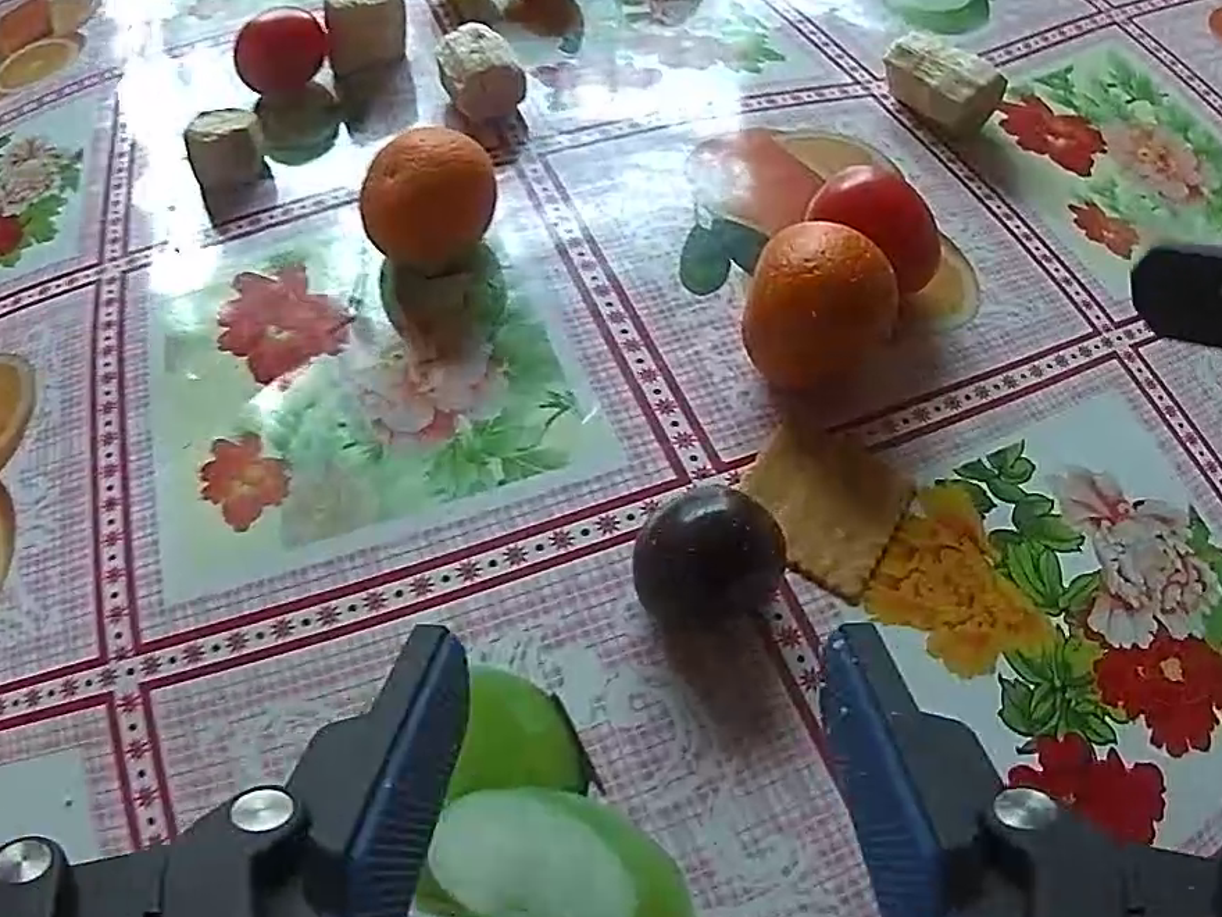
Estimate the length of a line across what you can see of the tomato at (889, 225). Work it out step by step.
Physical span ~ 3.4 cm
Endpoints: (828, 178), (939, 264)
Span in pixels = sqrt((939 - 828)**2 + (264 - 178)**2) = 140 px
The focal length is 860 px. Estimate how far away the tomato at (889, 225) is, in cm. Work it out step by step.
Depth = focal length * physical span / span in pixels = 860 * 3.4 / 140 = 20.9 cm
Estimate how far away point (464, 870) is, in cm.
12.7
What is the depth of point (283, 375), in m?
0.186
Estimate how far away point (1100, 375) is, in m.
0.200
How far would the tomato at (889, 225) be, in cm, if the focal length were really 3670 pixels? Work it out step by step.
Depth = focal length * physical span / span in pixels = 3670 * 3.4 / 140 = 89.1 cm
